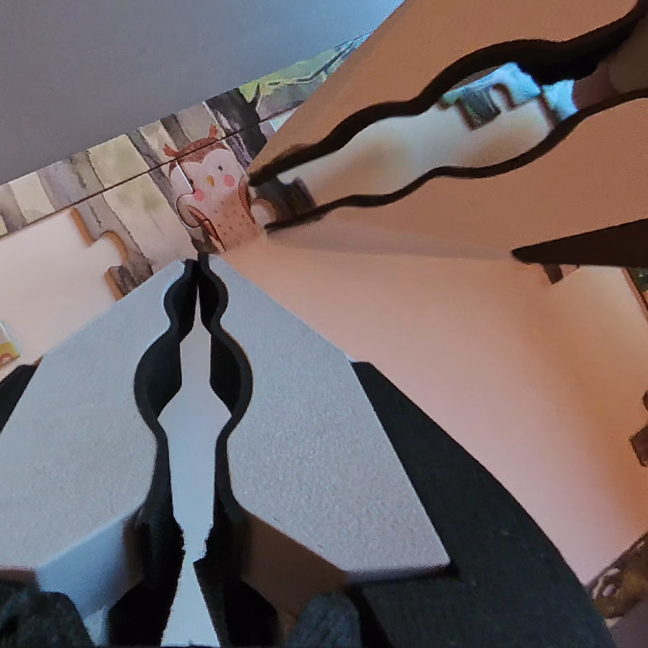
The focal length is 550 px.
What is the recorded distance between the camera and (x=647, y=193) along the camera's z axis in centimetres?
13.1

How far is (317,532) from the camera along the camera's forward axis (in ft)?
0.23

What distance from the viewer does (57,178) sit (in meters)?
0.14

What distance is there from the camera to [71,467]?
71mm

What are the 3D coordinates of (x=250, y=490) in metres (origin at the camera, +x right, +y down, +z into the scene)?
(-0.011, 0.022, 0.073)

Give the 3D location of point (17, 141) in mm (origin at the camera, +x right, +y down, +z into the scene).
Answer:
(-86, -51, 135)

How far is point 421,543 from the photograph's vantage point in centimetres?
7.2

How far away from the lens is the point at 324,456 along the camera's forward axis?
8.1 centimetres

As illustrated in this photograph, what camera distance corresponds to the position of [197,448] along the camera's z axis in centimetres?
15.2

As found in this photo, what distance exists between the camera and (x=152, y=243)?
15.1cm

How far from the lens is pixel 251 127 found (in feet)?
0.55
